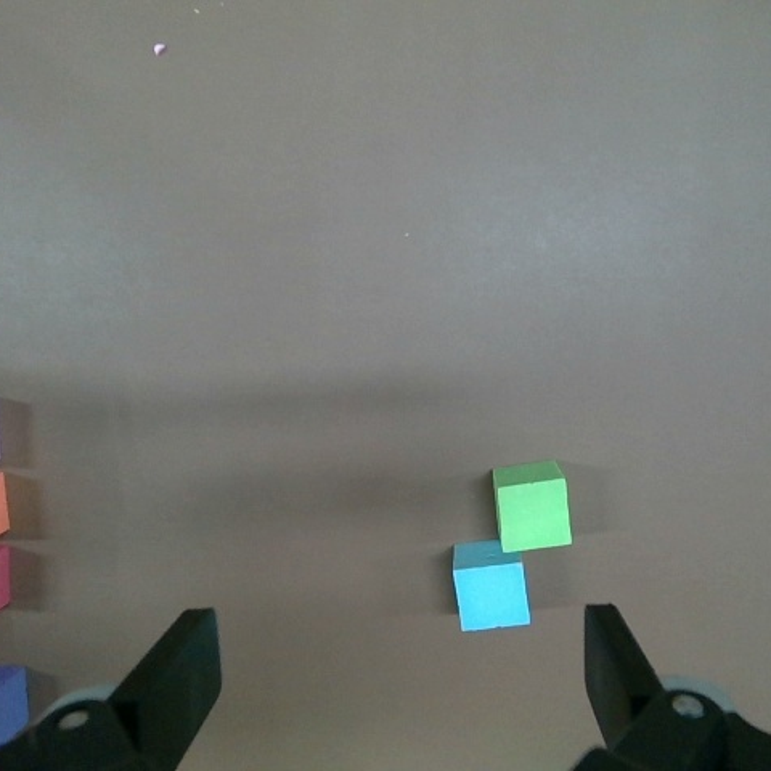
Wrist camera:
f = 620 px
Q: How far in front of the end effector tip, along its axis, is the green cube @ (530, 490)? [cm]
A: The green cube @ (530, 490) is 35.8cm ahead.
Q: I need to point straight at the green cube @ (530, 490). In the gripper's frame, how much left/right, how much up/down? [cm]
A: The in-plane displacement from the gripper axis to the green cube @ (530, 490) amounts to 8.8cm to the right and 6.9cm down.
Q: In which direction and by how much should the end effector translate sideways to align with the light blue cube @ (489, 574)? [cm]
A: Close to 5.4cm to the right.
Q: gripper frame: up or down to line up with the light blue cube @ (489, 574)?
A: In the gripper's own frame, pointing straight at the light blue cube @ (489, 574) requires the gripper to move down.
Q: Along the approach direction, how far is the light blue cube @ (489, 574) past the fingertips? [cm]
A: The light blue cube @ (489, 574) is 36.3cm ahead.
